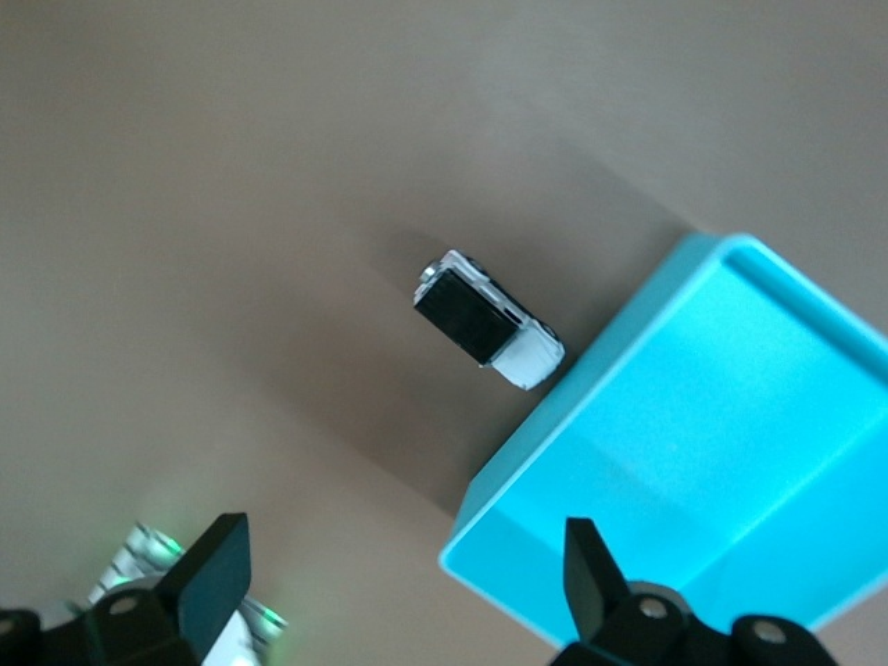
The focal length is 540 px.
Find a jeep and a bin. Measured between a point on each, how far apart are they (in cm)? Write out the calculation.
Jeep: pixel (490, 321), depth ~ 39.9 cm
Bin: pixel (720, 446), depth ~ 45.7 cm
Gap in the image plane ~ 22.8 cm
Depth gap = 45.7 - 39.9 = 5.8 cm
Straight-line distance = sqrt(gap in the image plane**2 + depth gap**2) = sqrt(22.8**2 + 5.8**2) = 23.5 cm
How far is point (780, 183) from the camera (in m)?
0.391
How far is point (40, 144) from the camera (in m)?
0.473
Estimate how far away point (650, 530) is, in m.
0.493
